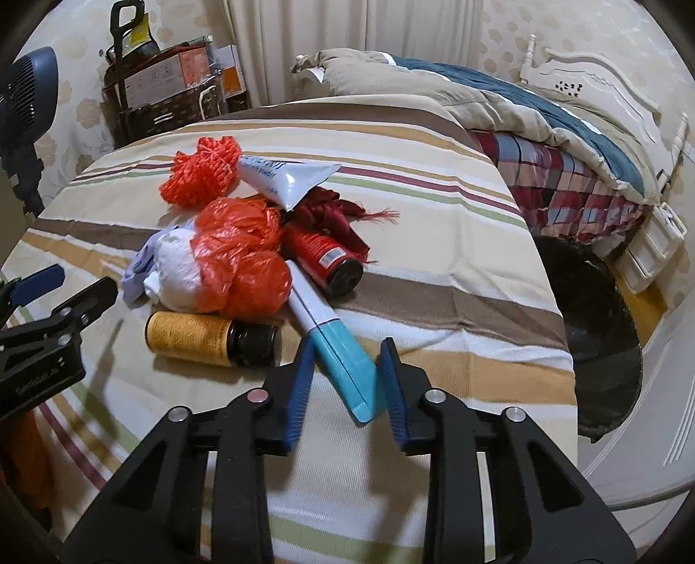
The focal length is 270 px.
In terms of distance to the camera, between the spot at pixel (379, 151) and the spot at pixel (352, 73) the larger belongs to the spot at pixel (352, 73).
Depth comparison of the spot at pixel (228, 302) and the spot at pixel (355, 101): the farther is the spot at pixel (355, 101).
From the lens, the spot at pixel (412, 164) is about 9.7 inches away.
